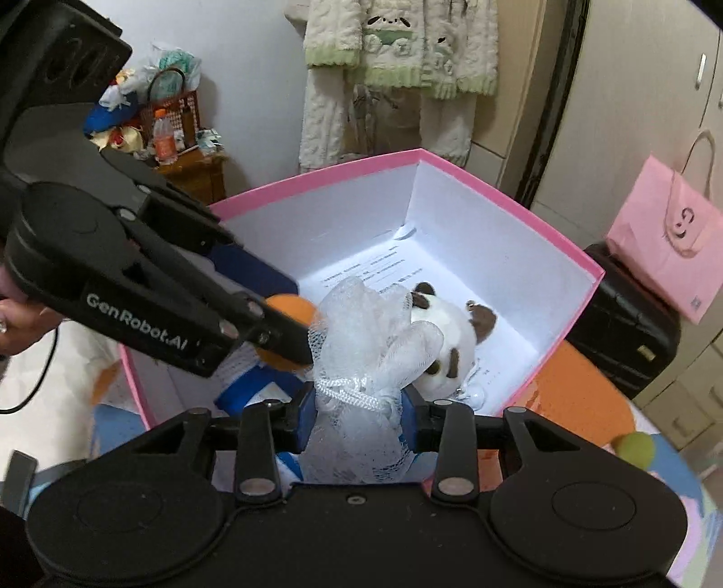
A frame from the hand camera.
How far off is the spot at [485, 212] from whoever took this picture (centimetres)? 27.5 centimetres
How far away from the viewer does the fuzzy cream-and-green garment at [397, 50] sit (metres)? 0.630 metres
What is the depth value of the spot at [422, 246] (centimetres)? 35.9 centimetres
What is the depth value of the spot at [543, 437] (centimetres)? 7.6 centimetres
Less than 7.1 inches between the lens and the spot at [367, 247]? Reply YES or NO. NO
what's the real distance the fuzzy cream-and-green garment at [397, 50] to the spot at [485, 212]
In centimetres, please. 65.5 centimetres
